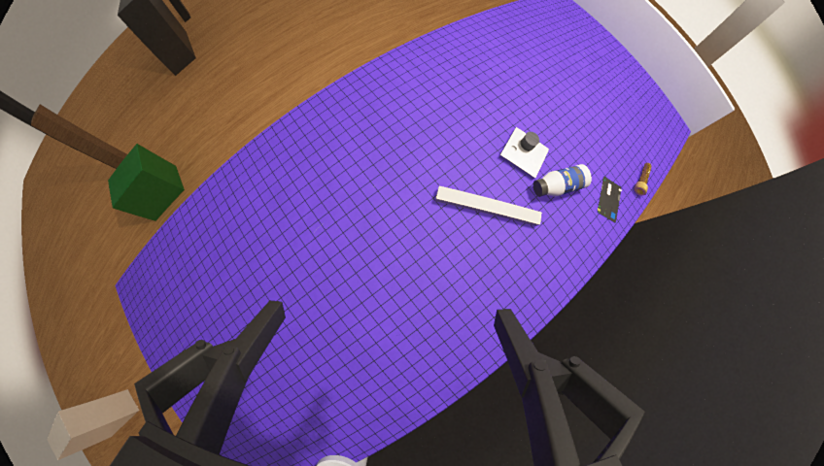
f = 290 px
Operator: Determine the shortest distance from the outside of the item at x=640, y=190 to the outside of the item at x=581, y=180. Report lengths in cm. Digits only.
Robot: 15.1
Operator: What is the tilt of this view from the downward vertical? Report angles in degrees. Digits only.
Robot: 9
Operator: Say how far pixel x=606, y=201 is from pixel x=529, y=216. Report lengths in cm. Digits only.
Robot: 20.0
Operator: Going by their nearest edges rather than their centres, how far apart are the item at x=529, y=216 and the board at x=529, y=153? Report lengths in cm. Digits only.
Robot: 6.2
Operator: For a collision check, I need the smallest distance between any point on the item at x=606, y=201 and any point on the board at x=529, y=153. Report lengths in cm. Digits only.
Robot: 14.0
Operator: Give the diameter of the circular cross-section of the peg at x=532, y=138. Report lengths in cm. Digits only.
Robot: 2.9
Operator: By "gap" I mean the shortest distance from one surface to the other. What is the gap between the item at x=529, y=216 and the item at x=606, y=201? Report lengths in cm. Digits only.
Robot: 14.0
